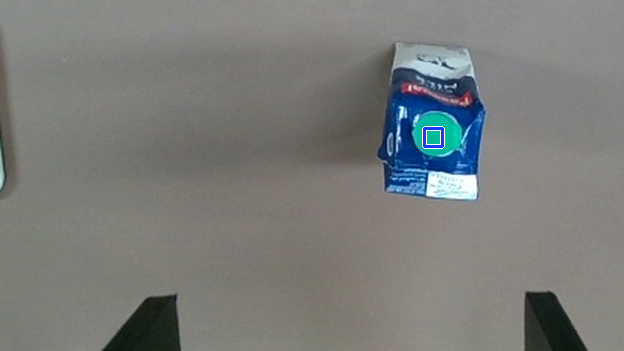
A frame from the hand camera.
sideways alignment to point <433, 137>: right by 4 cm
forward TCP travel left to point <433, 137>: 26 cm
